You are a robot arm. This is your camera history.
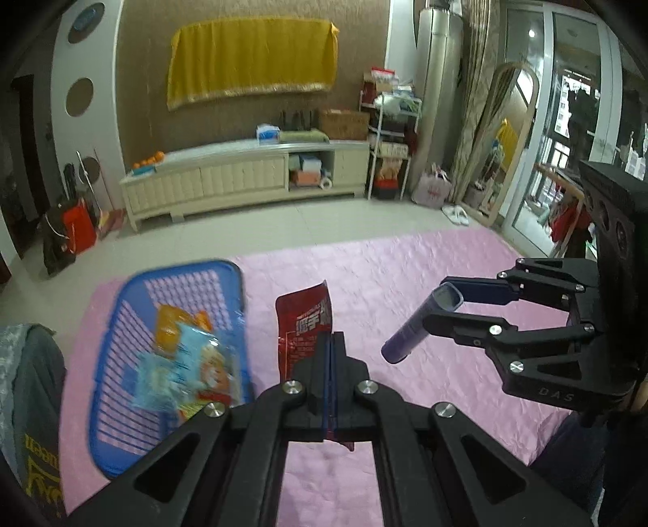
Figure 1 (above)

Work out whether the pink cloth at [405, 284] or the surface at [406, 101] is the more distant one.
surface at [406, 101]

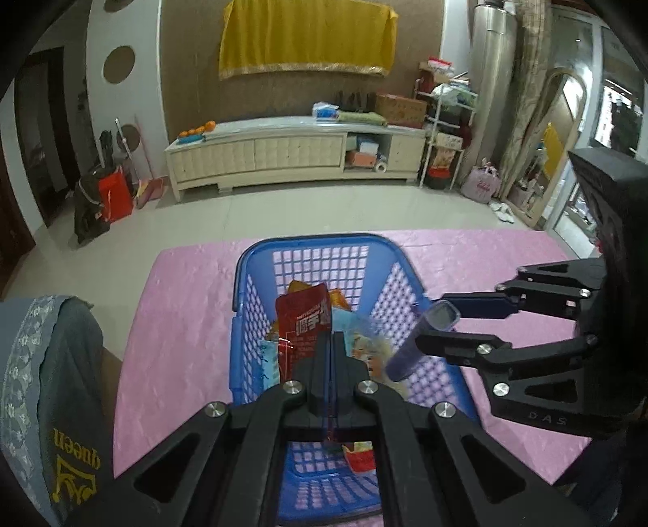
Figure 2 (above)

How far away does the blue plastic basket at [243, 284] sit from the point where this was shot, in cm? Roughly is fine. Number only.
21

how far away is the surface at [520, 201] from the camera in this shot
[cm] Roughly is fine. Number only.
173

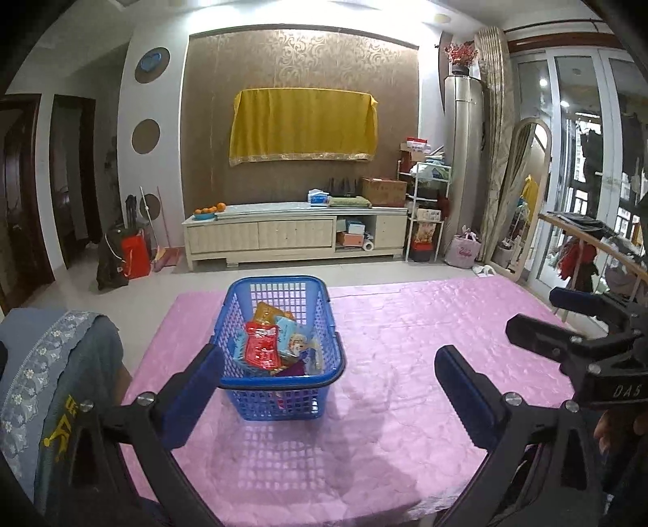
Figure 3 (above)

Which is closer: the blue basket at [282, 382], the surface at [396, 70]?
blue basket at [282, 382]

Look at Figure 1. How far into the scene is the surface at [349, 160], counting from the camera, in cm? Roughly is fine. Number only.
158

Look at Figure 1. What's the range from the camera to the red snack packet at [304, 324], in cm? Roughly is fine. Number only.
13

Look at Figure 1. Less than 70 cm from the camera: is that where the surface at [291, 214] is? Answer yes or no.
No.

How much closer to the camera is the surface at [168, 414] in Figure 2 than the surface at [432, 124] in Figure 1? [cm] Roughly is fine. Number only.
126

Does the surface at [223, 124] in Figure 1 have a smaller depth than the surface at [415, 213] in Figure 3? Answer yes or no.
Yes.

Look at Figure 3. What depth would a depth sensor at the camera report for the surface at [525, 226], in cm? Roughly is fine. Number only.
220

